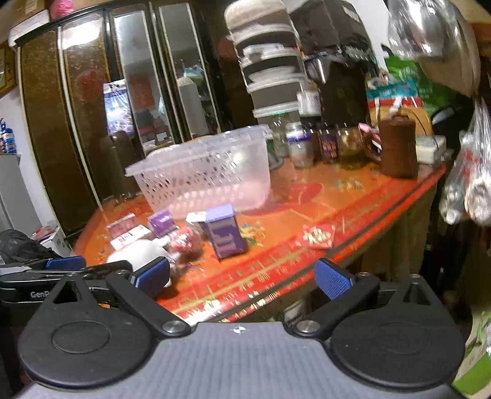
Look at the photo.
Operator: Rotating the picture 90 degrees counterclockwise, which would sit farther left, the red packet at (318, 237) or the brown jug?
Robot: The brown jug
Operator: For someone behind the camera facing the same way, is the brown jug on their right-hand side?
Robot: Yes
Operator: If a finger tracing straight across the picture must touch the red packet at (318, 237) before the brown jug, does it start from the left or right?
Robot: Left
